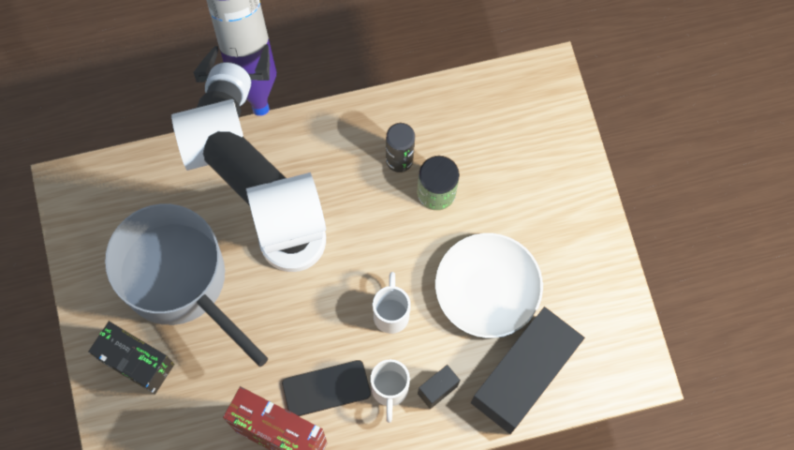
depth of the box at (x=527, y=370)
Tell me briefly. Answer: About 2.18 m.
Please give distance of the box at (x=527, y=370) from the mug at (x=389, y=384). Answer in a sentence. Answer: I'd say 0.26 m.
The bottle at (x=243, y=43) is less than 5 m from camera, true? Yes or no? Answer: Yes
How much further away from here is point (x=500, y=9) than the mug at (x=389, y=384)? Answer in a sentence. Answer: Depth difference is 0.89 m.
Which one's further back, point (x=527, y=445) or point (x=476, y=308)? Answer in a sentence. Answer: Point (x=527, y=445) sits farther back.
What is the distance between the camera and point (x=770, y=175)? Tell me briefly. Answer: Somewhere near 3.03 m.
